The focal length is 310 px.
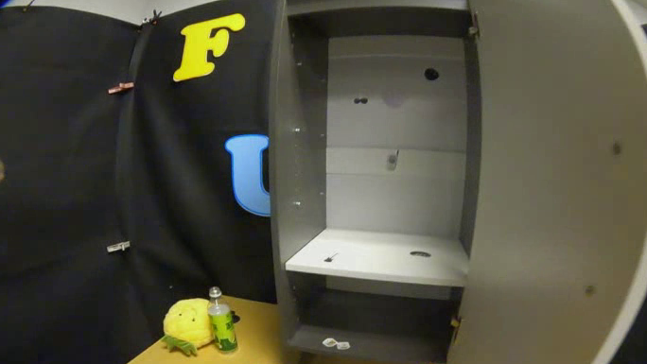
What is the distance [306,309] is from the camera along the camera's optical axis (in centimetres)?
67.5

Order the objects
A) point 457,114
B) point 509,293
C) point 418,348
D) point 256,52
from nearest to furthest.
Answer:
point 509,293 < point 418,348 < point 457,114 < point 256,52

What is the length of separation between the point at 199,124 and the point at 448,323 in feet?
3.38

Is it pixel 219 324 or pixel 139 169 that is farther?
pixel 139 169

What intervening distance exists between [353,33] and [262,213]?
666mm

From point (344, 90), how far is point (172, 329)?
0.85 metres

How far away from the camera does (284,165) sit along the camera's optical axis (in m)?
0.55

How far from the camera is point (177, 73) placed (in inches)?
40.30

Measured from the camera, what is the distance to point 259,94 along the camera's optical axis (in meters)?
0.95

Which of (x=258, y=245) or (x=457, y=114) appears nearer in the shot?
(x=457, y=114)

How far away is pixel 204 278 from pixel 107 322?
17.96 inches

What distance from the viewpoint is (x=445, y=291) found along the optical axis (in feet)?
2.32

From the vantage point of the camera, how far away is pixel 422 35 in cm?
69.5

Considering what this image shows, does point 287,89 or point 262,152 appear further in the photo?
point 262,152

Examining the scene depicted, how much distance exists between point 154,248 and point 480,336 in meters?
1.11

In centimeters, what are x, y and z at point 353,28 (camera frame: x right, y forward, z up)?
(6.3, 68.9, 44.8)

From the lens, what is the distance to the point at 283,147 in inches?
21.62

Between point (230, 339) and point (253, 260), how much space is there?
14.25 inches

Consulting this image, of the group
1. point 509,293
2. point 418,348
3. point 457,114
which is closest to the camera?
point 509,293

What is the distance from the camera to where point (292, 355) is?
676 mm

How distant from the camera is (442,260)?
565 mm

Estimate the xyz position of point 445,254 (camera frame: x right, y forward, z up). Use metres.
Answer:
(0.256, 0.594, -0.167)

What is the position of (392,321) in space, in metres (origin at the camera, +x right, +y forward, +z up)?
(0.156, 0.627, -0.363)
